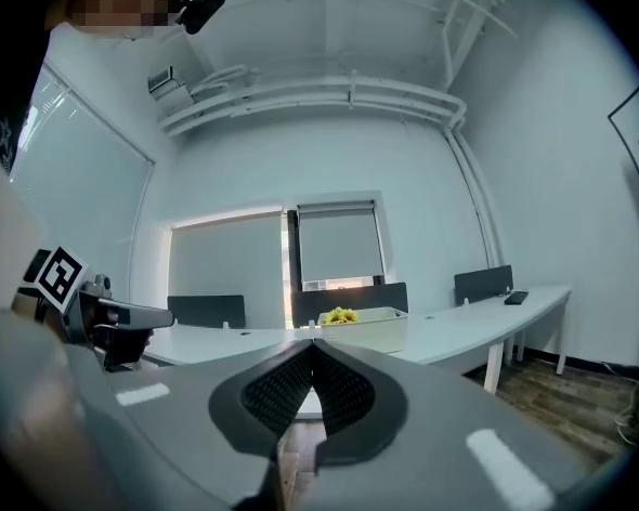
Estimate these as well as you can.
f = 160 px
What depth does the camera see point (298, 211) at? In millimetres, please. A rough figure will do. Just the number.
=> 1427
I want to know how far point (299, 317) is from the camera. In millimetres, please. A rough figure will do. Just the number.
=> 1028
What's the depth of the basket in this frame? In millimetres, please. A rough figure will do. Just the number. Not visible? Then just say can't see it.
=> 561
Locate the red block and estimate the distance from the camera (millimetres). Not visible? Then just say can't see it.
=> can't see it
